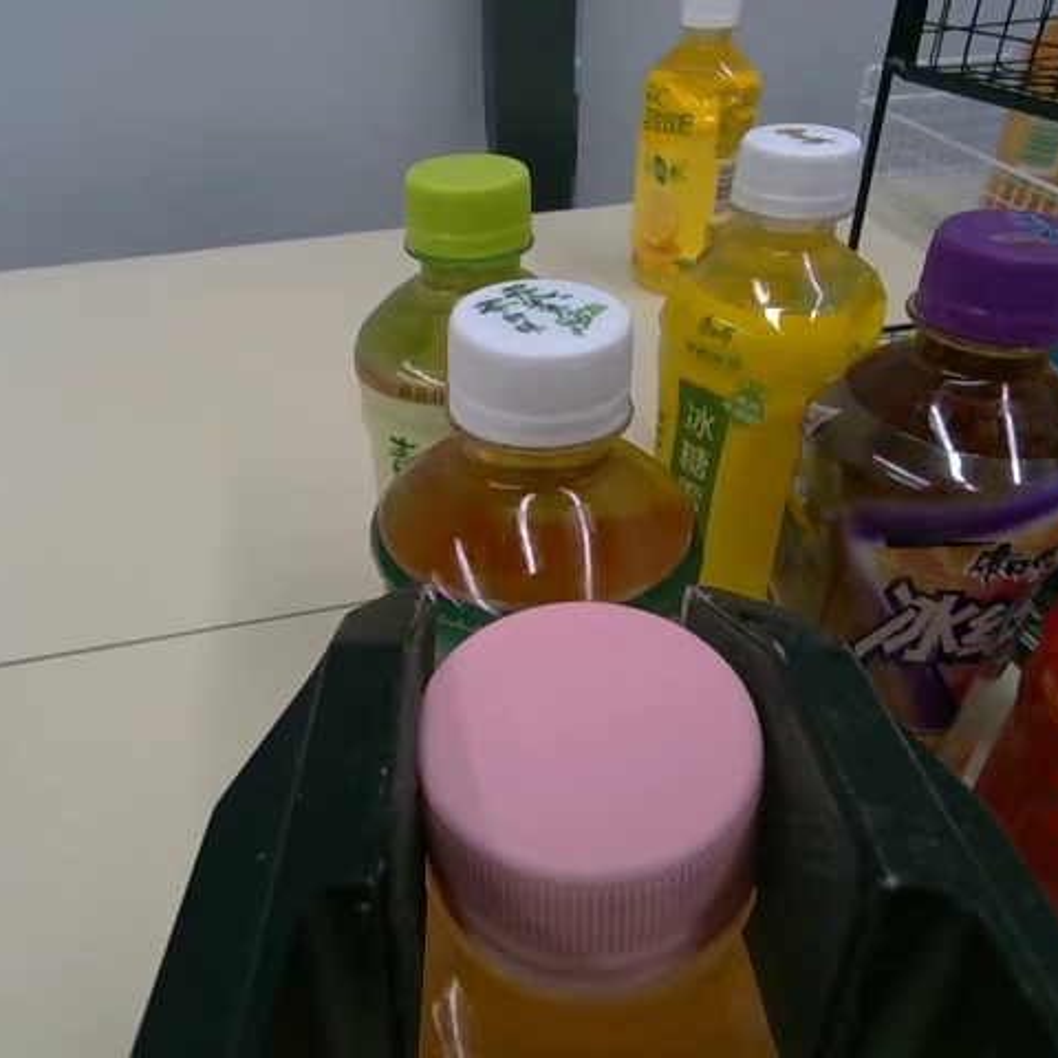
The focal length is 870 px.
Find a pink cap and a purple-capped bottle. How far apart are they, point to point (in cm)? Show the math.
Pink cap: pixel (596, 750), depth ≈ 7.3 cm
Purple-capped bottle: pixel (957, 461), depth ≈ 16.6 cm
Gap across the image ≈ 8.7 cm
Depth gap = 16.6 - 7.3 = 9.3 cm
Straight-line distance = √(gap across the image² + depth gap²) = √(8.7² + 9.3²) = 12.7 cm
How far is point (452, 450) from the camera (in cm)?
15.0
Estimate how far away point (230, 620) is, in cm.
30.8
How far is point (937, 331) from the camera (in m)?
0.165
